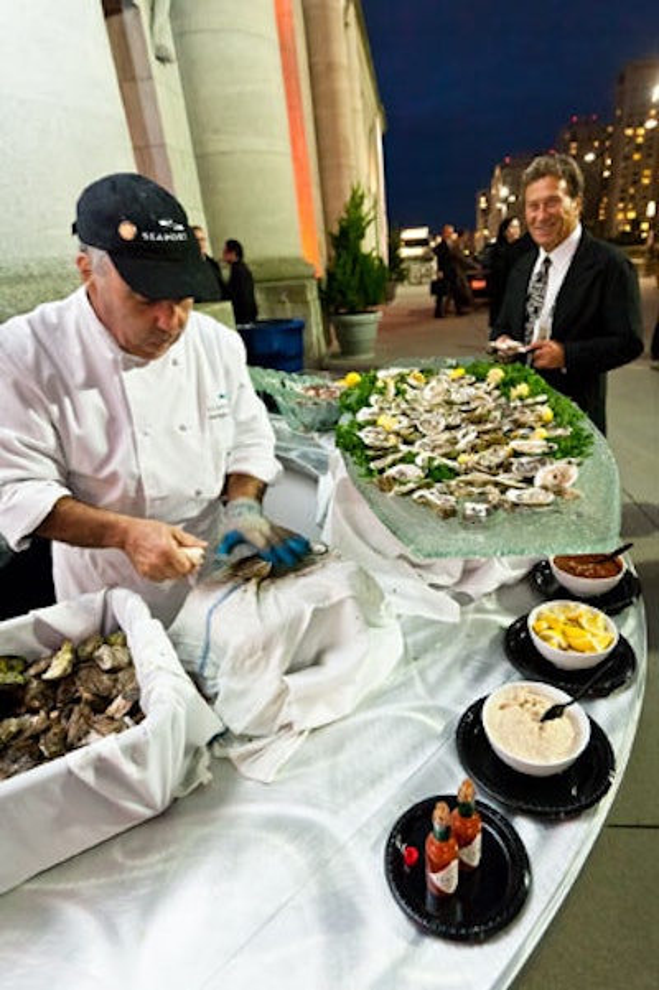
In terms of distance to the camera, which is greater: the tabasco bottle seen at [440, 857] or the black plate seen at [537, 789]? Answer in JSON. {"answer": "black plate"}
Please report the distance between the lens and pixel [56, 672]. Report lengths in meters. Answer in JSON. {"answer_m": 0.938}
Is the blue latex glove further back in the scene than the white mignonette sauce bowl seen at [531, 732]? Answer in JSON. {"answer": true}
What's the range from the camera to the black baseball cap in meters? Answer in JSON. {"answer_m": 0.995}
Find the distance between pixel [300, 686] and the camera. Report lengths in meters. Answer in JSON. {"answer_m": 0.944}
